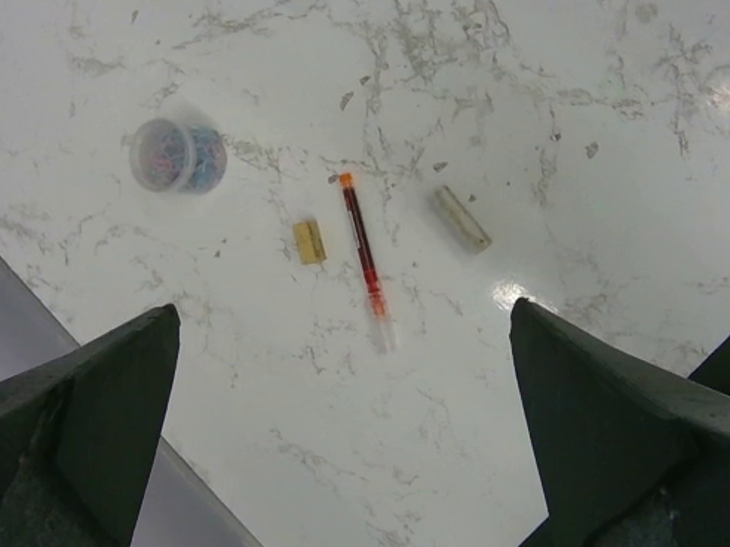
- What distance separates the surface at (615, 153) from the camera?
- Approx. 15.2 inches
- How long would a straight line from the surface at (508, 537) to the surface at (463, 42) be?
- Approx. 14.2 inches
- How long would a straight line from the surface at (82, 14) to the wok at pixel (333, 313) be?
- No wok in view
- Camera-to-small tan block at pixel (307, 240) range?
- Approx. 17.7 inches
